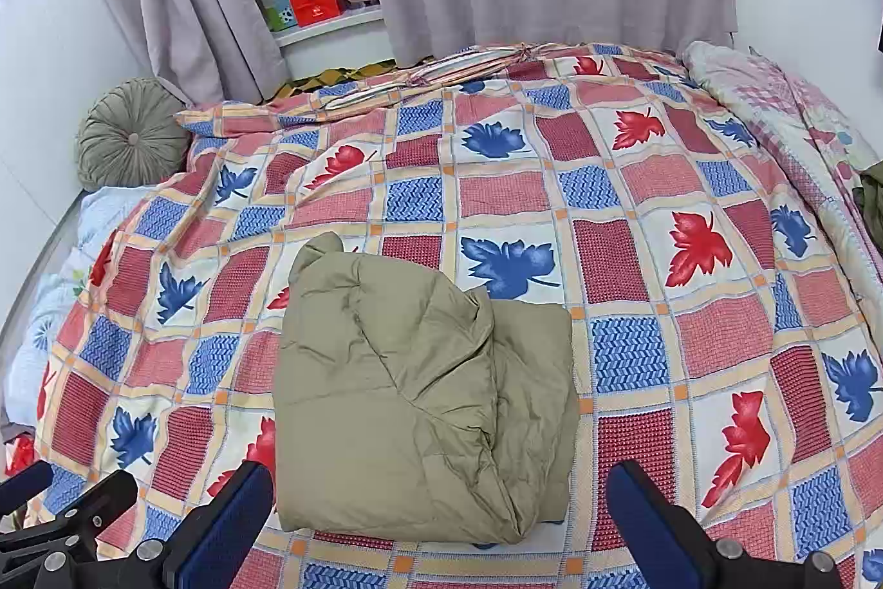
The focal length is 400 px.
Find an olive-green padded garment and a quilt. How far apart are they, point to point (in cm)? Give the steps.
Olive-green padded garment: at (425, 402), depth: about 34.7 cm
Quilt: at (578, 178), depth: about 59.6 cm
Gap across the image: about 42.2 cm
Depth gap = 59.6 - 34.7 = 24.9 cm
Distance = sqrt(gap across the image^2 + depth gap^2) = sqrt(42.2^2 + 24.9^2) = 49.0 cm
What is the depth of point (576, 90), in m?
0.690
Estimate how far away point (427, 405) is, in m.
0.344
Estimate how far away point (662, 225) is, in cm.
51.9
